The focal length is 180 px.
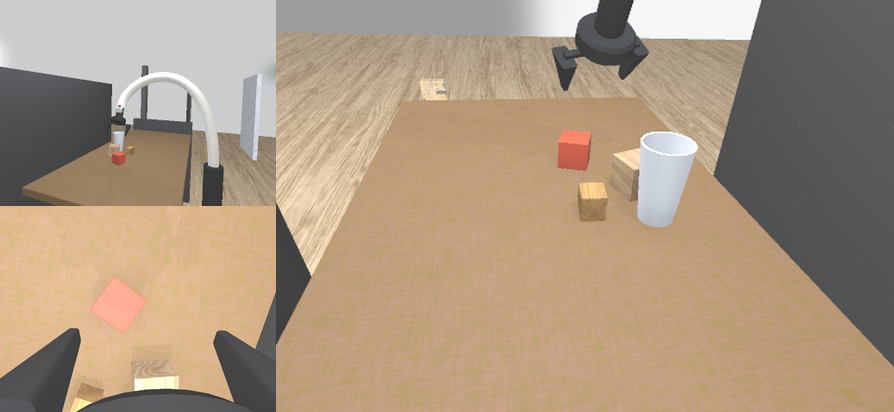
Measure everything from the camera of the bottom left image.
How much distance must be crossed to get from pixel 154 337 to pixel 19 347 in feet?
0.63

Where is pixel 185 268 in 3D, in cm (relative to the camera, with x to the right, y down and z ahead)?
(7.0, -6.0, 26.8)

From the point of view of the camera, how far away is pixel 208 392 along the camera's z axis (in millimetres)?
293

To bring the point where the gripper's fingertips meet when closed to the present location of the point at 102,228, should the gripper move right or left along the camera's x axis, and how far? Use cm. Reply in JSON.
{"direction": "left", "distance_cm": 5.6}

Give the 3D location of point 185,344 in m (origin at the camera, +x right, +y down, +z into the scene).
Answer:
(0.072, 0.055, 0.281)

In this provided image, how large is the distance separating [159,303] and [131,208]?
138 mm

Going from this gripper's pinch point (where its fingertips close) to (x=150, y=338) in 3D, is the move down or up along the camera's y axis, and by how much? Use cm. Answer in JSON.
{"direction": "down", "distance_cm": 2.5}

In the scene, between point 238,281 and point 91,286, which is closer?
point 91,286

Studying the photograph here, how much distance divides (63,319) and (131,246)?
0.464 ft

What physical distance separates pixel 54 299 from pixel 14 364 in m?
0.11

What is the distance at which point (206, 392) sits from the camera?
29.2cm

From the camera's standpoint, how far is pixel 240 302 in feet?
0.93

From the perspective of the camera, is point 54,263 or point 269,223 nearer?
point 54,263

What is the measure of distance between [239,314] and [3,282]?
34.3cm

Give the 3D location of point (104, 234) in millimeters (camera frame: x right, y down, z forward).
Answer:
(-45, -104, 252)

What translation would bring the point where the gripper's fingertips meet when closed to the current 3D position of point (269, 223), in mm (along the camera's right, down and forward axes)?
(190, -148, 147)

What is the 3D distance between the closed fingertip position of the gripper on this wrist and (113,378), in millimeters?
177

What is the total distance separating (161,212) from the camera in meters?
0.26

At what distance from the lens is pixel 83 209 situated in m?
0.25

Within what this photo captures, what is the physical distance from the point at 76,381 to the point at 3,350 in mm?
109

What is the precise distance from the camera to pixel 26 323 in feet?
0.83

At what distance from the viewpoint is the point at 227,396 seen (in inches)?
11.70

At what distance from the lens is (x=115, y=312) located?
8.49 inches

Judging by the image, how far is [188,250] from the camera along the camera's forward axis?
10.48 inches
